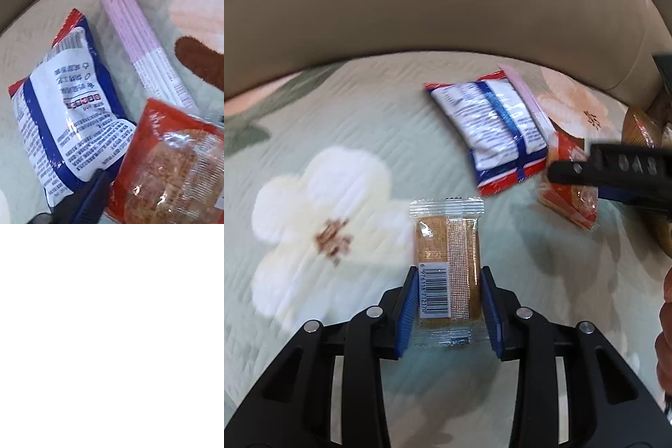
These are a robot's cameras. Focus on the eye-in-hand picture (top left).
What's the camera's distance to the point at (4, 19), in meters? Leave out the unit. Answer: 0.211
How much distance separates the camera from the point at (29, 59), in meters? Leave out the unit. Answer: 0.203
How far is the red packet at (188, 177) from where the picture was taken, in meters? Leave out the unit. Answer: 0.103
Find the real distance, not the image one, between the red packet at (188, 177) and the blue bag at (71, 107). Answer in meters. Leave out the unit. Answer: 0.077
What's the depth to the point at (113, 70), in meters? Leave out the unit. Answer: 0.163
